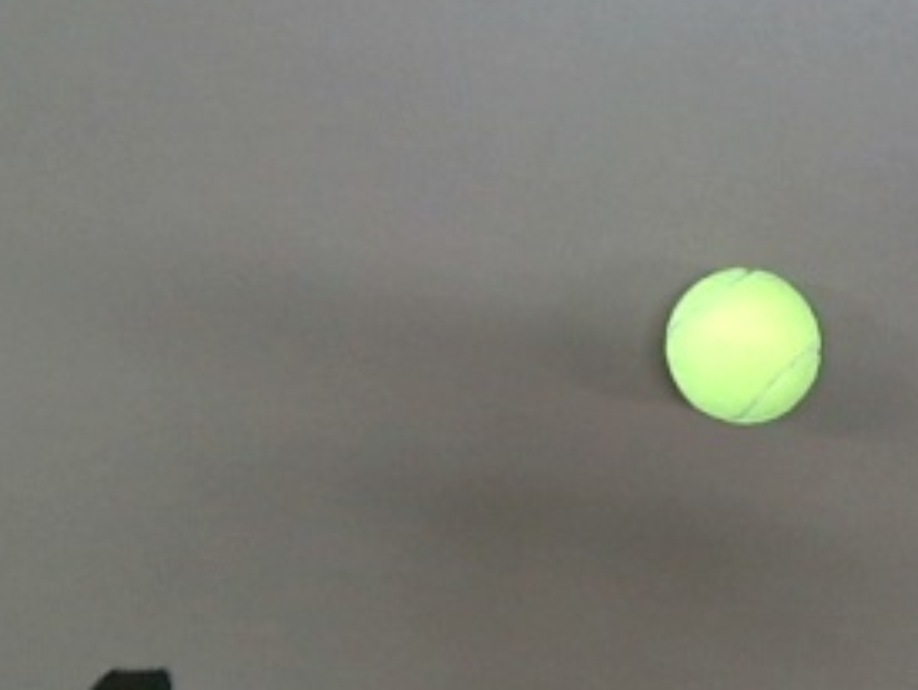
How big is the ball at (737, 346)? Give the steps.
Actual size ≈ 6.6 cm
Endpoints: (665, 346), (822, 346)
Apparent size = 822 - 665 = 157 px
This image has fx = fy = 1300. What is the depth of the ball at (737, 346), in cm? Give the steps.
Depth = focal length × actual size / apparent size = 1300 × 6.6 / 157 = 54.6 cm
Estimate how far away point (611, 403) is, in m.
0.589
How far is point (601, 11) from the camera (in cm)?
56.6
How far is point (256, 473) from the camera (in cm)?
59.5
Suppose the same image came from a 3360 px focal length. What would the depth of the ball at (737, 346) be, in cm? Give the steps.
Depth = focal length × actual size / apparent size = 3360 × 6.6 / 157 = 141.2 cm
